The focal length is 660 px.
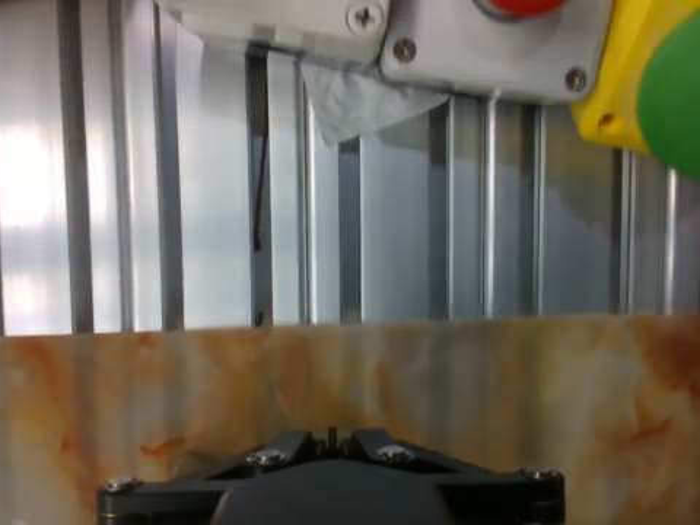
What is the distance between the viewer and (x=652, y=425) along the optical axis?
11.76 inches

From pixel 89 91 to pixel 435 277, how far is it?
17.2 cm

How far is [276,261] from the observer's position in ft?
0.961

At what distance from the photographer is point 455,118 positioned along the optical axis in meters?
0.288

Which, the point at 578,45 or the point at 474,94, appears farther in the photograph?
the point at 474,94

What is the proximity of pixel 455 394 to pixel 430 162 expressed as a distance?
0.104 meters

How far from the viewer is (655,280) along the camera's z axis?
11.69 inches

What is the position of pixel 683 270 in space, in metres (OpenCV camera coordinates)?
(0.148, 0.004, 0.297)

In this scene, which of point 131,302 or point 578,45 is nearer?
point 578,45

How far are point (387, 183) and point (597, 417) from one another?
0.463ft

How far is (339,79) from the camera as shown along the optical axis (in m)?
0.283

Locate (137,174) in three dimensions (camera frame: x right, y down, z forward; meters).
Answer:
(-0.093, -0.039, 0.288)

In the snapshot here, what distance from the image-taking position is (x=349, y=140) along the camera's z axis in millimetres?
289

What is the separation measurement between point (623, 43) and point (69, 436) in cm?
27.4

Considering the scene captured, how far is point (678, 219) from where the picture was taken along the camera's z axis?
0.295 m

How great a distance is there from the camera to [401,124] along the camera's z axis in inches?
11.34

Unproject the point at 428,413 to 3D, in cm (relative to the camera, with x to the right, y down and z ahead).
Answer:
(3.5, 6.8, 29.8)

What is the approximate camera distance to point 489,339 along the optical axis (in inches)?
11.65

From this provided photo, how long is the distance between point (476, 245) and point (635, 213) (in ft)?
0.234

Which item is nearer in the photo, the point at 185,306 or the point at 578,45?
the point at 578,45

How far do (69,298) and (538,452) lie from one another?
221mm
